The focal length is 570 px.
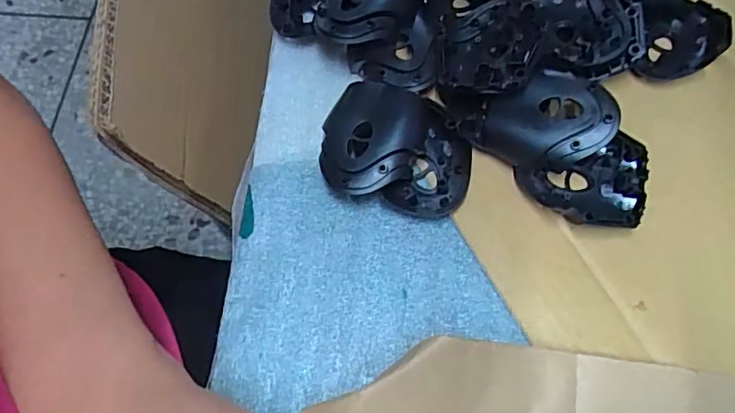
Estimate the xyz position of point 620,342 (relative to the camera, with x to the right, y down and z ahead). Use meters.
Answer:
(0.112, 0.060, 0.253)

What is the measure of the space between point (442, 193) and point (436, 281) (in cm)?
4.2

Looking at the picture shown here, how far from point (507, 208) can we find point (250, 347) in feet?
0.46

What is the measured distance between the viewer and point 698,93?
297mm

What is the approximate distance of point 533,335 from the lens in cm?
25.7

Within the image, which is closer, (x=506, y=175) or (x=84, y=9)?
(x=506, y=175)

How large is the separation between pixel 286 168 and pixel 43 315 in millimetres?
128

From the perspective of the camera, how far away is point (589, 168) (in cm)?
28.5

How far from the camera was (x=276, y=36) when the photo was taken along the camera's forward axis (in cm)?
32.4

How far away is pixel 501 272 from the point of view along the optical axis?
27.3 centimetres

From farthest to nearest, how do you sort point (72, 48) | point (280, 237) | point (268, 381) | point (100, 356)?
point (72, 48), point (280, 237), point (268, 381), point (100, 356)

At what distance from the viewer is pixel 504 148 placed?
28.4 centimetres

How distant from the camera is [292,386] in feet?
0.84

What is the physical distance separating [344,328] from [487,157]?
110 millimetres

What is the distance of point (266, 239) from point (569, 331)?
14.8 cm

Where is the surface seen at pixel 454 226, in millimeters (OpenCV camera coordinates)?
(43, 10, 282)

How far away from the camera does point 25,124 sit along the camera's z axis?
274 mm

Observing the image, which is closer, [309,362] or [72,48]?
[309,362]

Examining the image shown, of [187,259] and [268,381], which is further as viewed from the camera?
[187,259]

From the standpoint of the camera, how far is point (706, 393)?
9.53 inches

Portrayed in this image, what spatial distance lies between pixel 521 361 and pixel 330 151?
0.432 ft

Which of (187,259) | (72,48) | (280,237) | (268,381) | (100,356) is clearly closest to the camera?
(100,356)

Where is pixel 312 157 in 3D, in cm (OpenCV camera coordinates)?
(-2.9, -2.5, 29.8)
